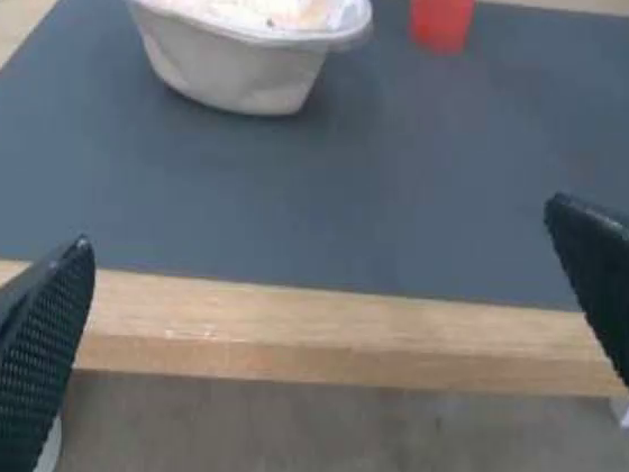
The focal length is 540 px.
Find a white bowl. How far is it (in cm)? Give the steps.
Pixel: (266, 33)
Edges: (129, 7), (350, 46)
Size in the image = √((350 - 129)² + (46 - 7)²) = 224 px
Actual size ≈ 15.4 cm
Depth = focal length · actual size / size in the image = 540 · 15.4 / 224 = 37.1 cm
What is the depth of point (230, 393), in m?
1.102
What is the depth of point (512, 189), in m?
0.367
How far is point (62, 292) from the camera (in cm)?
10.1
